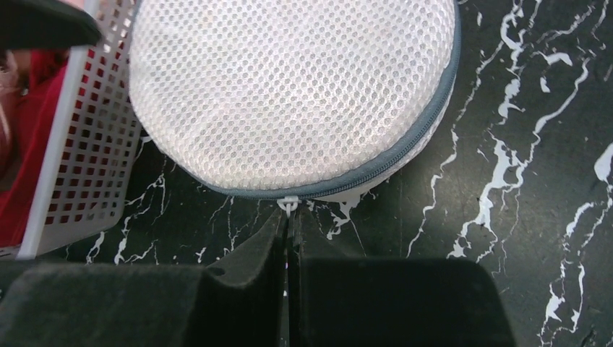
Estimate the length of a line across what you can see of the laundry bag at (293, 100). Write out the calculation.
Physical span ≈ 14.8 cm
Edge pixels: (131, 100), (448, 100)
Apparent span = 448 - 131 = 317 px
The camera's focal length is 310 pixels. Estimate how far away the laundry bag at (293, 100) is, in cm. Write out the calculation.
Distance from the camera = focal length * physical span / apparent span = 310 * 14.8 / 317 = 14.5 cm
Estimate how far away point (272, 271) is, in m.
0.090
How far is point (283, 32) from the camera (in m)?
0.148
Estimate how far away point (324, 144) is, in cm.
13.1
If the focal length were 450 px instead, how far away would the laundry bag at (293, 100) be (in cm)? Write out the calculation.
Distance from the camera = focal length * physical span / apparent span = 450 * 14.8 / 317 = 21.0 cm
